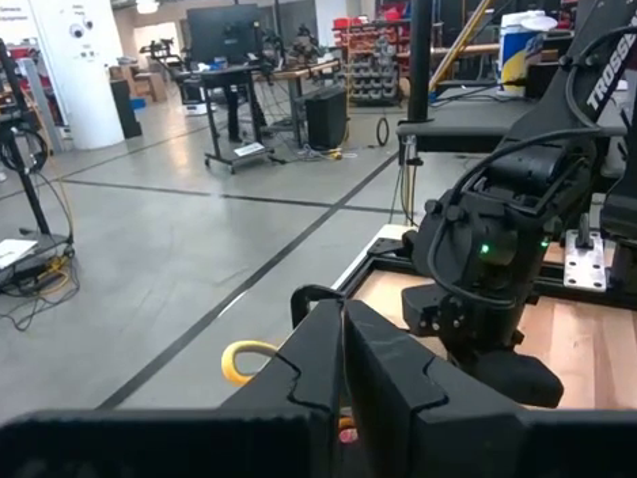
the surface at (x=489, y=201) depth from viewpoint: 0.36 meters
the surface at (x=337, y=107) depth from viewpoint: 4.40 meters
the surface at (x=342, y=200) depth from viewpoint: 3.37 meters
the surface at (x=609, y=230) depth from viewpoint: 0.56 meters
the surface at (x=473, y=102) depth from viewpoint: 1.18 meters
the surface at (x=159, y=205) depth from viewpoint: 3.64 meters
